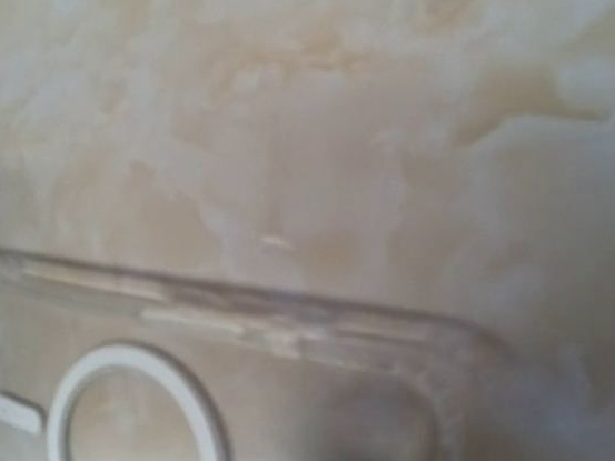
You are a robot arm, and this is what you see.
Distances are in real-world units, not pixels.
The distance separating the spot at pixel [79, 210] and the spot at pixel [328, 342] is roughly 7.6 cm.
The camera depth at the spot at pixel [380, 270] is 10.9 cm.
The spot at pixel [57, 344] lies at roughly 14.1 cm from the camera.
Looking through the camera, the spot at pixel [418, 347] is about 10.5 cm away.
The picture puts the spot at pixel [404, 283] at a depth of 10.7 cm.
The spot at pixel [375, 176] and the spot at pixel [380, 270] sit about 1.9 cm from each other.
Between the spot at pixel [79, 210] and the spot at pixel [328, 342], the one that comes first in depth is the spot at pixel [328, 342].
